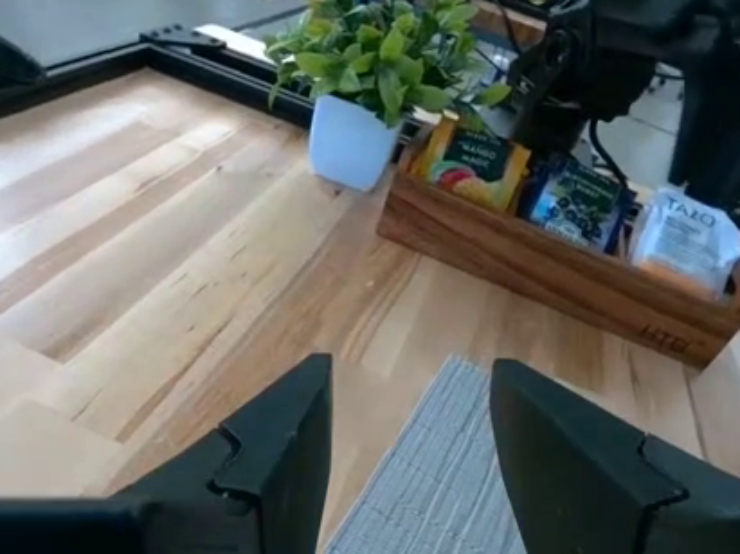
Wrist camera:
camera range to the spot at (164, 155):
42.8 cm.
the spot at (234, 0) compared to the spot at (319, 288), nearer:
The spot at (319, 288).
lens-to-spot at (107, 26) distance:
293.6 cm.
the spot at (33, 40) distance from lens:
258.8 cm.
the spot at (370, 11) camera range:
38.8 cm.
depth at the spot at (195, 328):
29.8 cm.
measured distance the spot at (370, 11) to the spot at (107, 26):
307.2 cm.
